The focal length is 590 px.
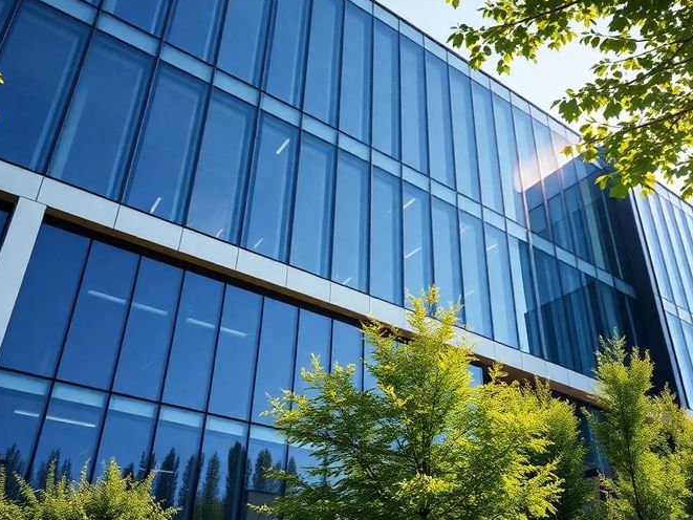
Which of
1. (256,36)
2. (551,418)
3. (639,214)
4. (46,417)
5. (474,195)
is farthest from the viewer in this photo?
(639,214)

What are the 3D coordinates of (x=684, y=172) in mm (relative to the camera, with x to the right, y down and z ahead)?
(4517, -1176, 7436)

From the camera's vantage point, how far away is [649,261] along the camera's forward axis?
27988 millimetres

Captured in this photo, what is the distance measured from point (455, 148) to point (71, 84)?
13562 mm

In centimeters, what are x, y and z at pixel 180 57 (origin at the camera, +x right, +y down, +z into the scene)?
(-456, -566, 1712)

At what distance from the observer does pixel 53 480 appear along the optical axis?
1171 centimetres

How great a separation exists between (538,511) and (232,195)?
11170 mm

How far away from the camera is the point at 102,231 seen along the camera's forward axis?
46.8 feet

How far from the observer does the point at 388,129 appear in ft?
69.1

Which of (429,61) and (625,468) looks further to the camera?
(429,61)

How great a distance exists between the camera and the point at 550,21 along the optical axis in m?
7.10

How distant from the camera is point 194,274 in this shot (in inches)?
605

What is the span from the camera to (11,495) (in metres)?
11.4

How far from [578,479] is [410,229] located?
9.31 metres

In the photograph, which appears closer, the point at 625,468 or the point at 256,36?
the point at 625,468

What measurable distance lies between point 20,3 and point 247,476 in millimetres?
12197

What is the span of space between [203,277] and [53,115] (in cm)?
496

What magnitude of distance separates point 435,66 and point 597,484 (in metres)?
17.1

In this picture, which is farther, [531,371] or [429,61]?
[429,61]

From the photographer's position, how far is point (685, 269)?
30.5 m

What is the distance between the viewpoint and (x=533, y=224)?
24.6m

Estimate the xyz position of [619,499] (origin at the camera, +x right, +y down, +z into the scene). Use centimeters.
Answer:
(723, 636, 1491)

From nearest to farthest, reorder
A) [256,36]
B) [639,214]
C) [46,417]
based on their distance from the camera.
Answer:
[46,417], [256,36], [639,214]
